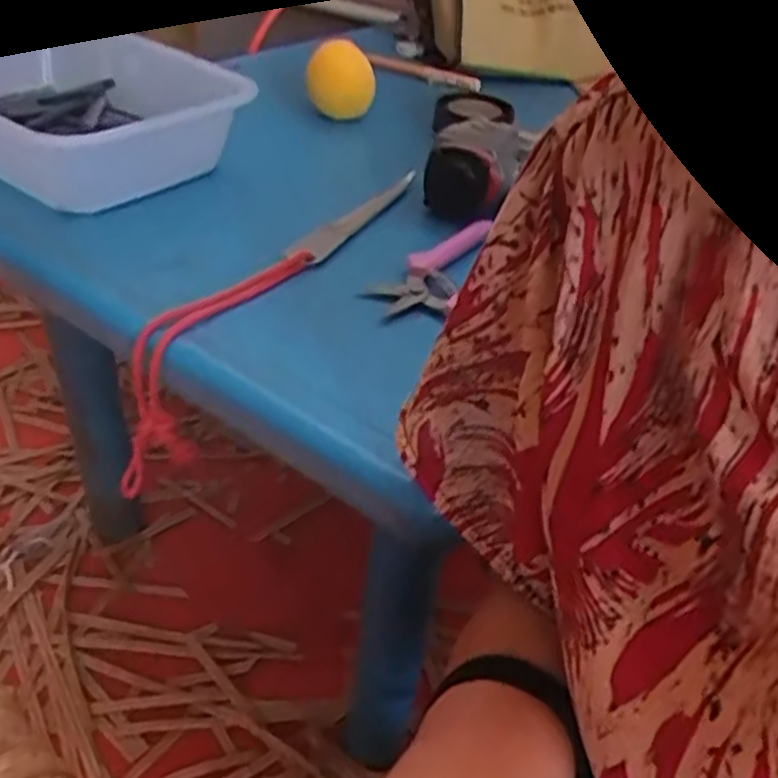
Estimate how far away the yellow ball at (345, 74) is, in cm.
82.7
